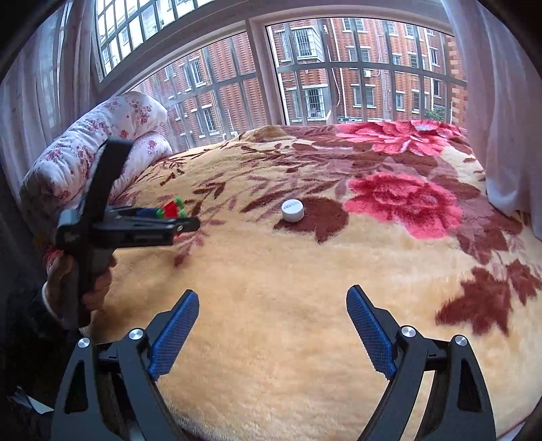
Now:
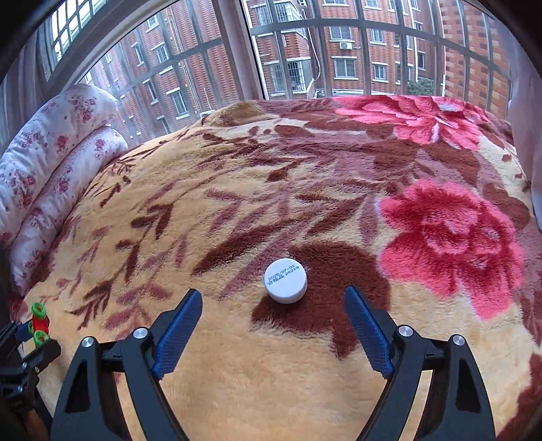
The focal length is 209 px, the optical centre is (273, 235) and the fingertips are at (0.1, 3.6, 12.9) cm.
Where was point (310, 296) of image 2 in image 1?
[305, 219]
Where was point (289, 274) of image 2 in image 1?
[294, 204]
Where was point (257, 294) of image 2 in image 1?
[277, 218]
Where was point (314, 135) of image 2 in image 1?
[317, 149]
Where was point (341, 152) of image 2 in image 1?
[333, 159]
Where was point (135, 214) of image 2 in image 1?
[196, 187]
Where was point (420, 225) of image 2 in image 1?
[372, 191]
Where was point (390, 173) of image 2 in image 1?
[361, 169]
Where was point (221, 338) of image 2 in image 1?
[255, 237]
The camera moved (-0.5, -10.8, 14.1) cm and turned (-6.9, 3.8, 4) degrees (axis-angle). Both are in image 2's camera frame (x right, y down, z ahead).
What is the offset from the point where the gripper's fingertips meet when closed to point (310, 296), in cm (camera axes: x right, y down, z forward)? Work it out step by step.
In image 1: (305, 219)
Lens distortion: small
Without the rotation = (305, 219) rotated by (6.9, -3.8, -4) degrees = (289, 192)
Shift in y = 192 - 296 = -104 px
Pixels from centre = 192 - 235 = -43 px
Depth = (focal length * move down - pixels from centre * move ahead) / shift = (209 * (-10.8) - (-43) * 14.1) / (-104) = (-2257.2 - (-606.3)) / (-104) = -1650.9 / (-104) = 15.9 cm
Right of the camera ~ 3.0 cm
Down from the camera ~ 4.8 cm
From the fingertips = (right, down, depth) - fingertips = (3.0, 4.8, 15.9) - (0.1, 3.6, 12.9) = (2.9, 1.2, 3.0) cm
Would the fingertips close on that exact spot? no
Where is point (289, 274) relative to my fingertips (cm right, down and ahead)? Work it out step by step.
In image 1: (294, 204)
Lens distortion: small
Without the rotation = (294, 204) rotated by (6.9, -3.8, -4) degrees = (277, 177)
Shift in y = 177 - 274 = -97 px
Pixels from centre = 177 - 235 = -58 px
Depth = (focal length * move down - pixels from centre * move ahead) / shift = (209 * (-10.8) - (-58) * 14.1) / (-97) = (-2257.2 - (-817.8)) / (-97) = -1439.4 / (-97) = 14.8 cm
Right of the camera = (x - centre x) * depth / focal length = (289 - 273) * 14.8 / 209 = 1.1 cm
Down from the camera = (y - centre y) * depth / focal length = (274 - 235) * 14.8 / 209 = 2.8 cm
From the fingertips = (right, down, depth) - fingertips = (1.1, 2.8, 14.8) - (0.1, 3.6, 12.9) = (1.0, -0.8, 1.9) cm
Would the fingertips close on that exact spot? no
